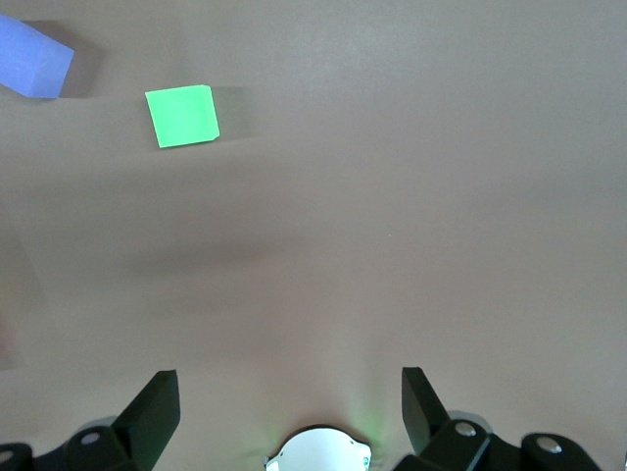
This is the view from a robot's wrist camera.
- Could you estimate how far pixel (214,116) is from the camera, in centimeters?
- 46.0 centimeters
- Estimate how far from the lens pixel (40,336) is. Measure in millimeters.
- 549 millimeters
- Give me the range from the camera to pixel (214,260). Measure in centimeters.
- 53.8 centimeters
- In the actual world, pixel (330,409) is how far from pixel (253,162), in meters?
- 0.437 meters
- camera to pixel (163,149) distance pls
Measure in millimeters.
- 481 millimeters
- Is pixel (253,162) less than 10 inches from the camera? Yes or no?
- No
